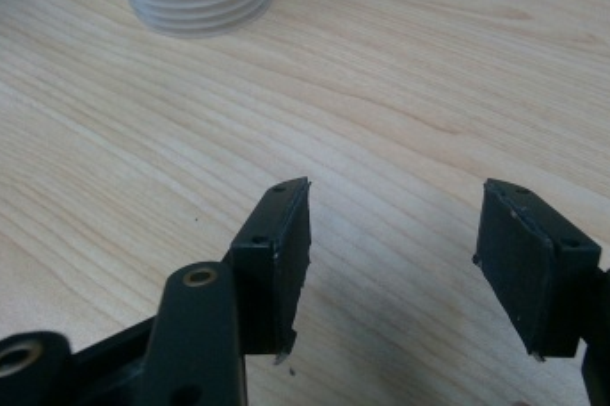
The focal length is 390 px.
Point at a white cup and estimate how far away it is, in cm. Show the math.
Pixel: (185, 8)
Edges: (134, 8), (265, 8)
Size in the image = 265 - 134 = 131 px
Real size ≈ 6.0 cm
Depth = focal length × real size / size in the image = 390 × 6.0 / 131 = 17.9 cm
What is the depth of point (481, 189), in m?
0.139
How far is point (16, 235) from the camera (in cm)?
12.4
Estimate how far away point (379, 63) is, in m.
0.175
